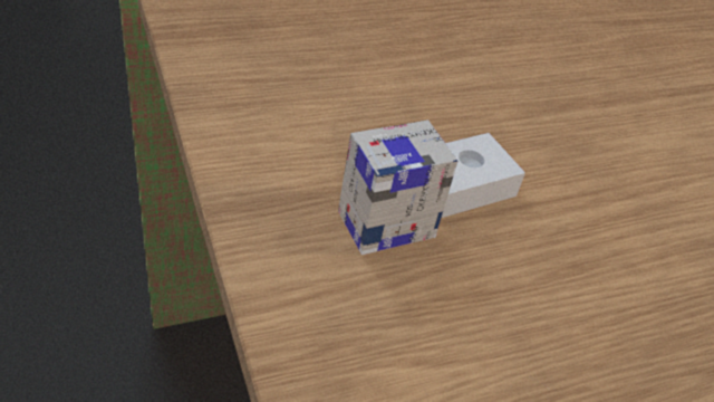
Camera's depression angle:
44°
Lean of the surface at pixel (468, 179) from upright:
90°
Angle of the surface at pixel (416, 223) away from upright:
0°
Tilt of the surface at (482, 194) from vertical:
0°
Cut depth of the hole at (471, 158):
0.9 cm
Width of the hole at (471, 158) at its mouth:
2.4 cm
